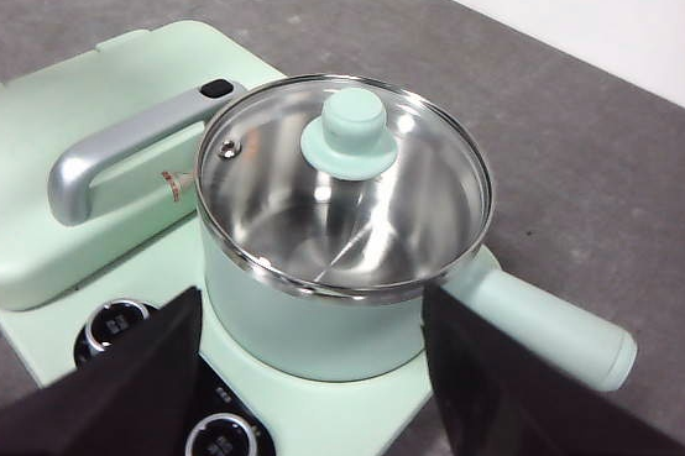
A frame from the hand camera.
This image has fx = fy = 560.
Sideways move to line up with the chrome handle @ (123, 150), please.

left by 10.9 cm

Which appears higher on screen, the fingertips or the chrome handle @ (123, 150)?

the chrome handle @ (123, 150)

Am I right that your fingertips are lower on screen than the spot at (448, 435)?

no

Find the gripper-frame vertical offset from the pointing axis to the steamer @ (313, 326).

down by 9.4 cm

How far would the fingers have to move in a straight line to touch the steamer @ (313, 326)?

roughly 15.0 cm

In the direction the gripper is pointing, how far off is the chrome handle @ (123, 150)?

roughly 20.1 cm

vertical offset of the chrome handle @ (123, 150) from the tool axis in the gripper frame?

down by 3.4 cm

